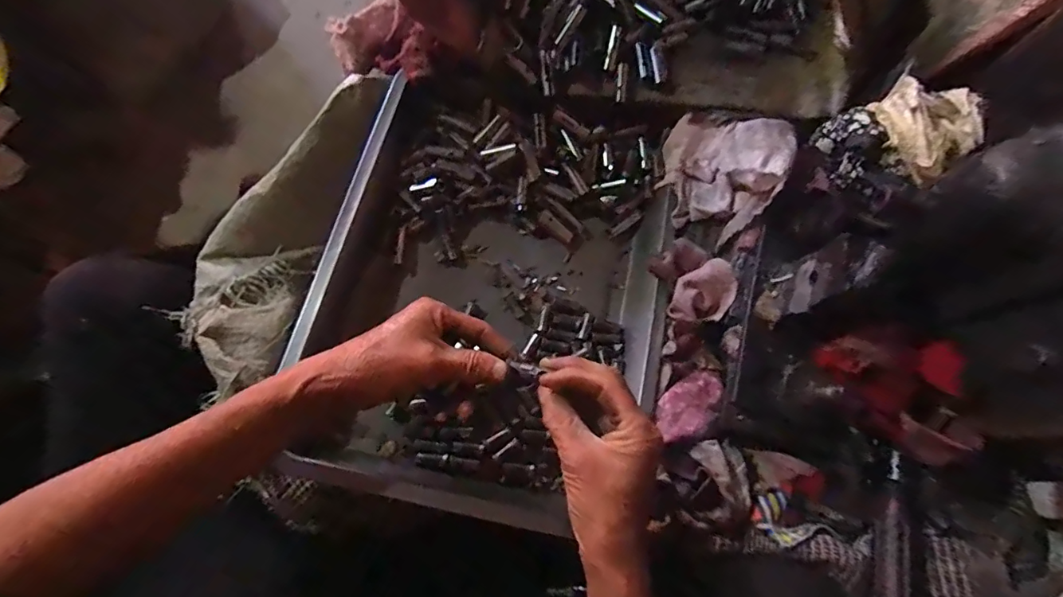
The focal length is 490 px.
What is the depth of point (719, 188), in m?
0.385
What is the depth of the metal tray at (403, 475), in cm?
41.6
